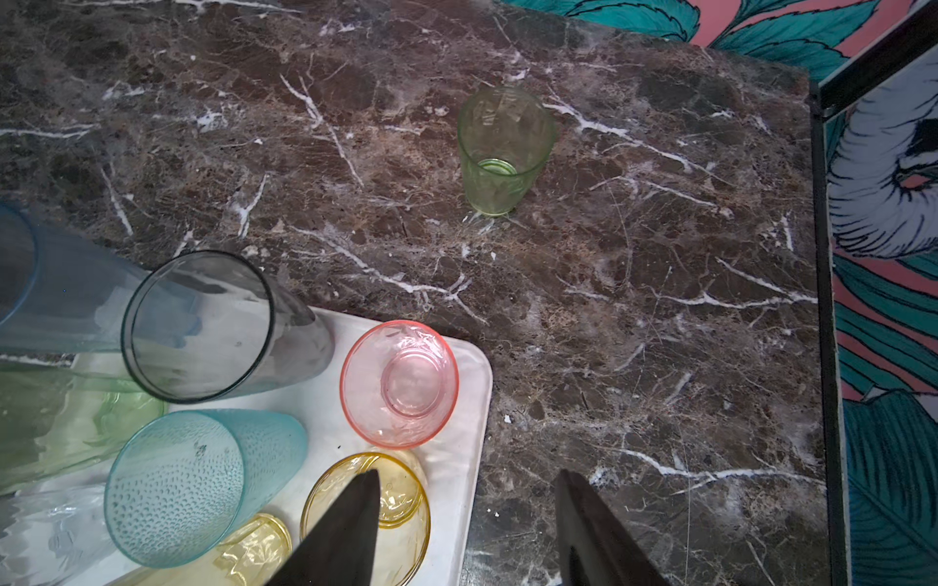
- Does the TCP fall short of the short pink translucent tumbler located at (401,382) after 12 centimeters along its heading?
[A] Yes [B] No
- A
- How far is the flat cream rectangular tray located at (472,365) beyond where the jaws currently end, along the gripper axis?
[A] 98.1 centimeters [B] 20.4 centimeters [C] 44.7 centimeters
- B
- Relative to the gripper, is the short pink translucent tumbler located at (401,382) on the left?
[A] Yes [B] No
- A
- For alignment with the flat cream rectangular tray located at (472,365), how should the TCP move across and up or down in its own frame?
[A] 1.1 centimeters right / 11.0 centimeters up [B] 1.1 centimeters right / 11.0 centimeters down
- B
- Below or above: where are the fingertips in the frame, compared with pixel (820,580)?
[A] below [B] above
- B
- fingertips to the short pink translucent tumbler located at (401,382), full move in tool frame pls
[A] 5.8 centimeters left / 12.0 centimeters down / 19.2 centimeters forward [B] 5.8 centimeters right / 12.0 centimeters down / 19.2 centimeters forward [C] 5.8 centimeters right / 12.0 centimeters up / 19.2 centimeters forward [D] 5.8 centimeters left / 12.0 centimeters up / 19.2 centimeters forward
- A
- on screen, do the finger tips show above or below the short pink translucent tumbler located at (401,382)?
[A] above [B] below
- B
